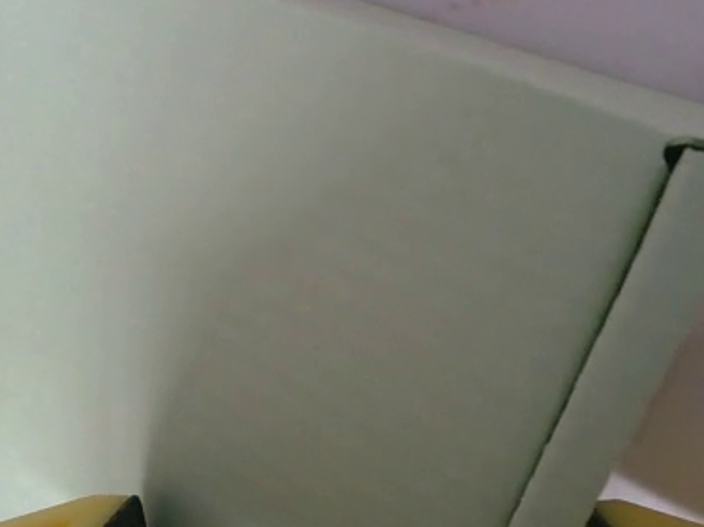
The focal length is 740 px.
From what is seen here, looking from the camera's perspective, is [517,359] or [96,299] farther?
[96,299]

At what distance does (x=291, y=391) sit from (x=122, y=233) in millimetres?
31

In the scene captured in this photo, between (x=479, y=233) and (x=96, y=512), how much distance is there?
0.053m

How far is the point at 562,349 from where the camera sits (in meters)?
0.071

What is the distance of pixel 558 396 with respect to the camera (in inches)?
2.81

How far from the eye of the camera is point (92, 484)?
10.6 cm

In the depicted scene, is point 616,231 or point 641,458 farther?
point 641,458

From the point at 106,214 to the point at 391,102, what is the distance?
0.043 metres

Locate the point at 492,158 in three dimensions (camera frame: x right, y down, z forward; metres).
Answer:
(0.013, -0.010, 0.070)

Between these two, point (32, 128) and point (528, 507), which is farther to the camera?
point (32, 128)

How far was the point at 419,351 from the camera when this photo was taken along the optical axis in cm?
7.7

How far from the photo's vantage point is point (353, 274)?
0.261 feet

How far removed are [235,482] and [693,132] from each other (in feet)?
0.215

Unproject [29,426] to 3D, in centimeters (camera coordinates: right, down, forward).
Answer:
(-4.9, 2.5, 11.1)

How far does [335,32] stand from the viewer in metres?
0.076

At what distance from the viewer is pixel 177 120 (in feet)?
0.288

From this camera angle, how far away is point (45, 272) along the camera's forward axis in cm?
10.3

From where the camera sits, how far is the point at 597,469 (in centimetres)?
7.2

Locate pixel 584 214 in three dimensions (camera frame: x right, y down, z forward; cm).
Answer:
(2.1, -0.4, 6.7)

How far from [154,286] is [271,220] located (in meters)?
0.020
